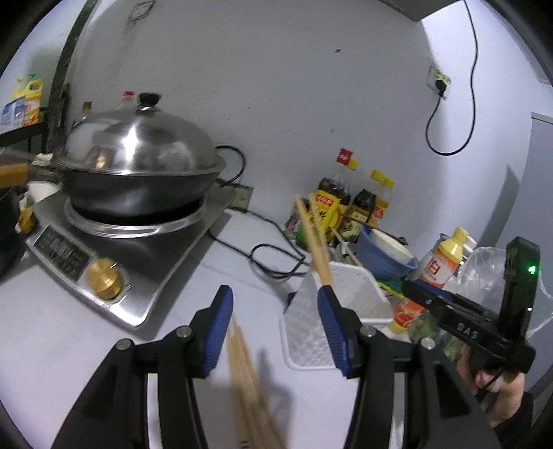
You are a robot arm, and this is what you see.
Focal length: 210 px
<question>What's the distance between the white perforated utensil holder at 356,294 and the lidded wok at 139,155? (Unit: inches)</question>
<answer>14.0</answer>
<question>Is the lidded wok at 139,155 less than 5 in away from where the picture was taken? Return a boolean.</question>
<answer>false</answer>
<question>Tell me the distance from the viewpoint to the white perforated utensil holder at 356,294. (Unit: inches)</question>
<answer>11.6</answer>
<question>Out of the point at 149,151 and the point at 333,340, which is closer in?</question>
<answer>point at 333,340</answer>
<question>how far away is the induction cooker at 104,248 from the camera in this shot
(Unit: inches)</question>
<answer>8.0</answer>
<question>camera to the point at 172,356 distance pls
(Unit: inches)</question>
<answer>2.4</answer>
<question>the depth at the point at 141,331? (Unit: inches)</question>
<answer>8.3</answer>
